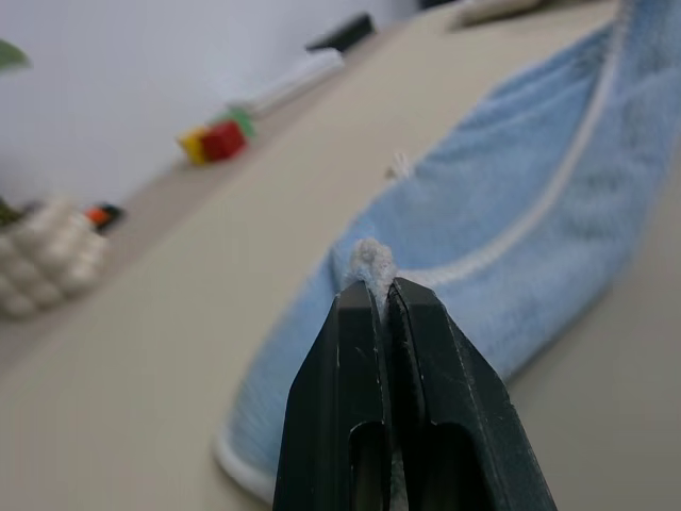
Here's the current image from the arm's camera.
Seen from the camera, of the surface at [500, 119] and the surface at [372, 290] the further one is the surface at [500, 119].
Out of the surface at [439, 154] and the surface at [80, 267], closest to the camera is the surface at [439, 154].
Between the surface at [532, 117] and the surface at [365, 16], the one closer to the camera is the surface at [532, 117].
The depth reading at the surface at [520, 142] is 0.256 metres.
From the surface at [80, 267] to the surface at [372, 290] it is 0.398 metres.
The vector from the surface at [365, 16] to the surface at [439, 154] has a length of 0.688 metres.
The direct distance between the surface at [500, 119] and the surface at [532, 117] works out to 0.022 metres.
